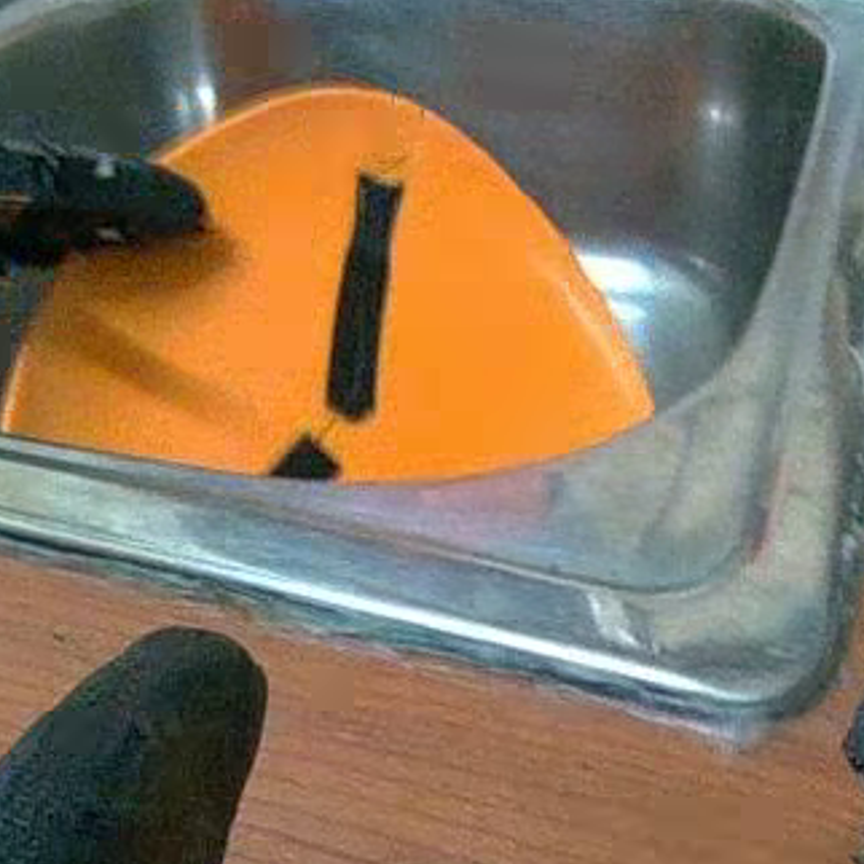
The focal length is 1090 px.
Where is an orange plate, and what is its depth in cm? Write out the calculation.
Pixel: (181, 352)
Edges: (68, 266), (598, 297)
Span in the image = √((598 - 68)² + (297 - 266)²) = 531 px
True span ≈ 17.9 cm
Distance = focal length × true span / span in the image = 1090 × 17.9 / 531 = 36.7 cm
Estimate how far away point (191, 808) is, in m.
0.083
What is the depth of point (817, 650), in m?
0.171
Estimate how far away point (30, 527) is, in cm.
20.5
